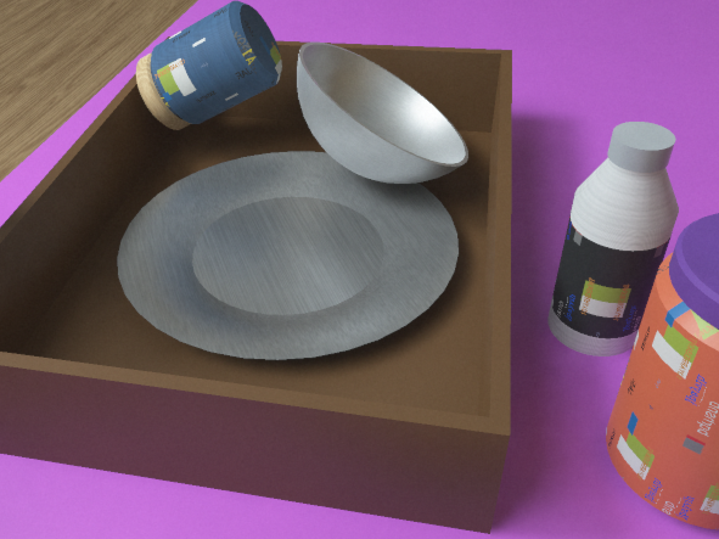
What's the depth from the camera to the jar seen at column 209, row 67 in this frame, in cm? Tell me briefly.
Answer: The depth is 56.1 cm.
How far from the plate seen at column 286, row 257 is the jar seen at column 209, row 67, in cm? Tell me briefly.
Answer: It comes to 16.1 cm.
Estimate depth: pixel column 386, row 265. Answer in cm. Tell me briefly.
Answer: That's 51.7 cm.
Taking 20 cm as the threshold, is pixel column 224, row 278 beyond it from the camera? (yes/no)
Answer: Yes.
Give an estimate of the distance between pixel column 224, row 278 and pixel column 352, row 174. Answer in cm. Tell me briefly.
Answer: The distance is about 14.6 cm.
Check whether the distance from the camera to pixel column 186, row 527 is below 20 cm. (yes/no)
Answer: No.
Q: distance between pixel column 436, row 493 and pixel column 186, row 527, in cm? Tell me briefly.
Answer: Approximately 12.5 cm.
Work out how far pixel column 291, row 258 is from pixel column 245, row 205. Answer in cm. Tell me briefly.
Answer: Looks like 7.8 cm.
